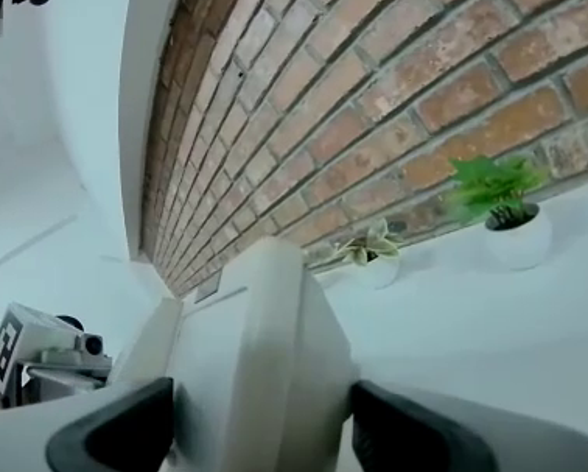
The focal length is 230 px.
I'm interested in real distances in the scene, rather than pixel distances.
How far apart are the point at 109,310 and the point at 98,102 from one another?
69.79 inches

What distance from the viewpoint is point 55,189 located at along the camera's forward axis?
1.624m

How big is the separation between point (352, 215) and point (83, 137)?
143.5 centimetres

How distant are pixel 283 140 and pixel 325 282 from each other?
0.280 metres

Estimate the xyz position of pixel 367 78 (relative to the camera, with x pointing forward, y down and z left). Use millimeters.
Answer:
(300, -217, -105)

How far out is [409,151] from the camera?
0.314 m

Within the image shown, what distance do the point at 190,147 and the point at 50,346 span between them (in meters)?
0.636

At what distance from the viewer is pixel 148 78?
0.506m

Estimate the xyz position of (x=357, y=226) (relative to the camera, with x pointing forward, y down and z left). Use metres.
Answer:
(0.422, -0.018, -0.113)

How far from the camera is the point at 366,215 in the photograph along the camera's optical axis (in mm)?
402

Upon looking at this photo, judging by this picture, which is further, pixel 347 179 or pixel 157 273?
pixel 157 273

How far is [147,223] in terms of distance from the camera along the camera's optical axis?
1.315 meters

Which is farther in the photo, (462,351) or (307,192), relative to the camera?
(307,192)

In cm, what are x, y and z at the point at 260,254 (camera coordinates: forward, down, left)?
(6.9, 0.5, 1.0)

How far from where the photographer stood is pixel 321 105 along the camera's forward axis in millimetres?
361

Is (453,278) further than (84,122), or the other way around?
(84,122)

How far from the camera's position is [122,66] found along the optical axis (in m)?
0.410

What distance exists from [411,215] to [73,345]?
44.6 centimetres

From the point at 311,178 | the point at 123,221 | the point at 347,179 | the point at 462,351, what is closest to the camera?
the point at 462,351

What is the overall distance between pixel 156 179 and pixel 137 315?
145.3cm

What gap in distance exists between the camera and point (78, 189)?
5.752 feet

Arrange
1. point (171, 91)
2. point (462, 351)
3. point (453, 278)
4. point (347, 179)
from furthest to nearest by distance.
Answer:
point (171, 91)
point (347, 179)
point (453, 278)
point (462, 351)

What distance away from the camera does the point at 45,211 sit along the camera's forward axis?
152.4 cm
